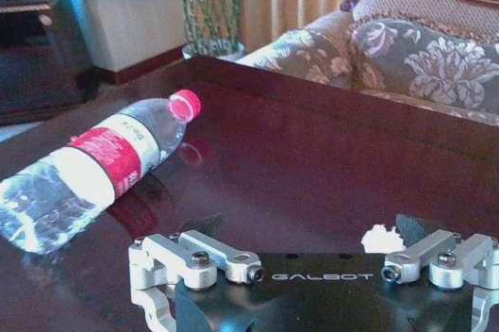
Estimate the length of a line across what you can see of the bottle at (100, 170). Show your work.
Physical size ≈ 6.2 cm
Edges: (79, 135), (118, 198)
Size in pixels = √((118 - 79)² + (198 - 135)²) = 74 px
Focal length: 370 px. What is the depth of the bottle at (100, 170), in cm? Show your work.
Distance = focal length × physical size / size in pixels = 370 × 6.2 / 74 = 31.0 cm
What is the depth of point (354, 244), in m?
0.282
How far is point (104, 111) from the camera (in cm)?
47.8
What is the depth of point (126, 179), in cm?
31.0
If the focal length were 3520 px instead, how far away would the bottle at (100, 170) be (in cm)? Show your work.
Distance = focal length × physical size / size in pixels = 3520 × 6.2 / 74 = 294.9 cm
